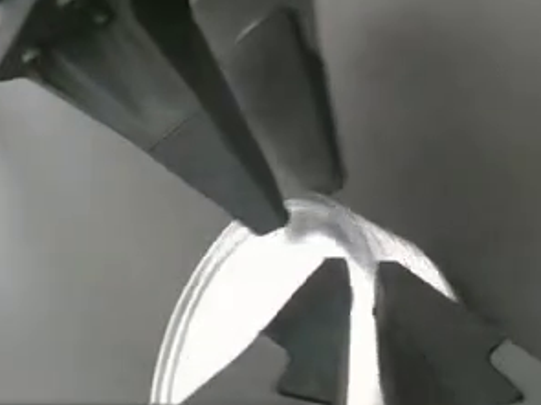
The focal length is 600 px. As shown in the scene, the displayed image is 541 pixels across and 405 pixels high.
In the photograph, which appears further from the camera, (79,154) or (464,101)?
(79,154)

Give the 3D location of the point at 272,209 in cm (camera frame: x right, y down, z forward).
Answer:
(0.1, 0.2, 14.7)

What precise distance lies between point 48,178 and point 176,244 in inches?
5.49

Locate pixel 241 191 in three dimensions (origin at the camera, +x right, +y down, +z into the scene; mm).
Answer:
(-7, -3, 146)

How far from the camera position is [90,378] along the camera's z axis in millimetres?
246

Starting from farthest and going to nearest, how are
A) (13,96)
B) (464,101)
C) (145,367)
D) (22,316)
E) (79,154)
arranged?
1. (13,96)
2. (79,154)
3. (22,316)
4. (145,367)
5. (464,101)

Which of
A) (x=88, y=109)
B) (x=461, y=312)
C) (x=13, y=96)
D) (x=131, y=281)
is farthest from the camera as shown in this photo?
(x=13, y=96)

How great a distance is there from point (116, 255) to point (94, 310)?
25 millimetres

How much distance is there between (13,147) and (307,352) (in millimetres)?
377

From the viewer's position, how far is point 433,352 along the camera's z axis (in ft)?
0.23

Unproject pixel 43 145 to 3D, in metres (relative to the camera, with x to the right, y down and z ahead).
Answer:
(-0.139, -0.035, 0.373)

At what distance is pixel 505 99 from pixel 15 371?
0.24m

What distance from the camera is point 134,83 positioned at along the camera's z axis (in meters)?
0.14

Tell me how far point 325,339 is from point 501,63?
0.459 ft

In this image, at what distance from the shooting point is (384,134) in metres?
0.20

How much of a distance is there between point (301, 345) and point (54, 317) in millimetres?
237

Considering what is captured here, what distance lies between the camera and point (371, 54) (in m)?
0.22

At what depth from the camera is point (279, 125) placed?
0.17m

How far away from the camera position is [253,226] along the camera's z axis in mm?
152

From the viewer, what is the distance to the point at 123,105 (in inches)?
5.80

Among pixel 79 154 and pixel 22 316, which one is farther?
pixel 79 154

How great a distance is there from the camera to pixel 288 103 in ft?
0.55

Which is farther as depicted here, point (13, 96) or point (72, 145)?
point (13, 96)
